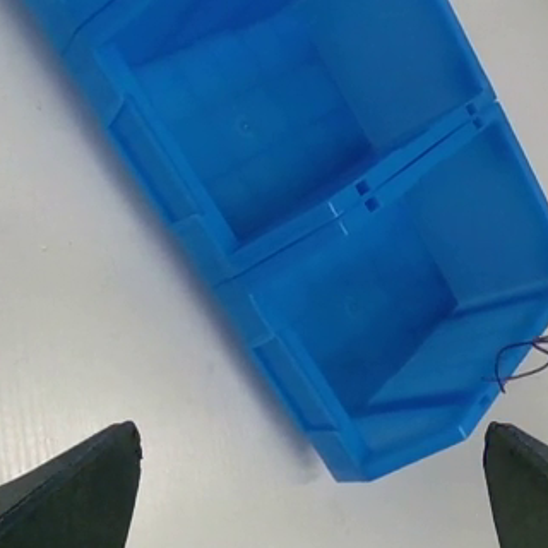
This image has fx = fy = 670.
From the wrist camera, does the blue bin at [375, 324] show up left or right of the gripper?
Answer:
Right
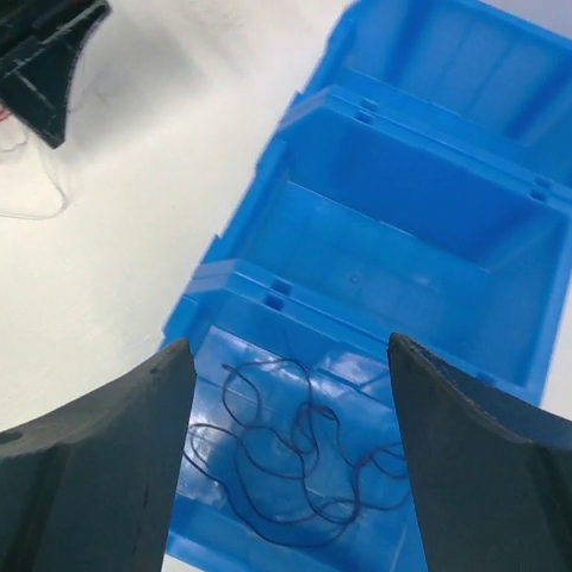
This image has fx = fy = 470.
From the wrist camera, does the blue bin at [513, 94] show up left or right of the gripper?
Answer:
Right
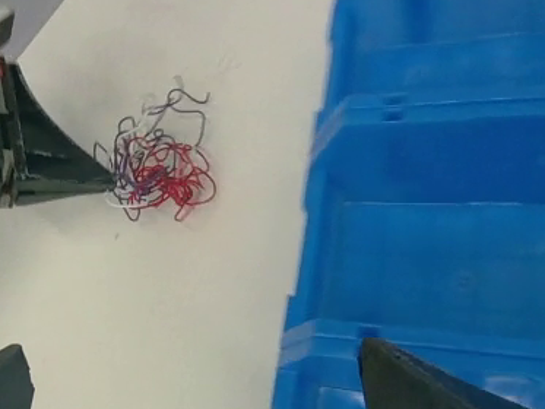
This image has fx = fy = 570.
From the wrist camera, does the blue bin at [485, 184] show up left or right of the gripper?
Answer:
Right
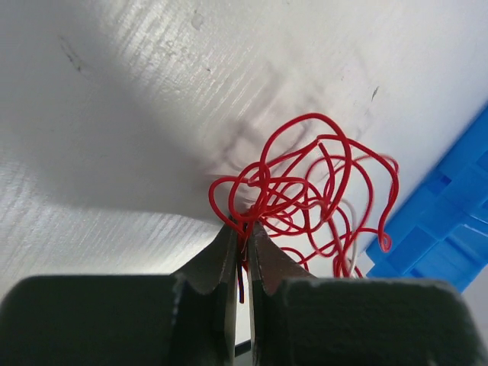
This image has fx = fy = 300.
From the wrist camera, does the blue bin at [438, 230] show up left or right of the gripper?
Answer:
Right
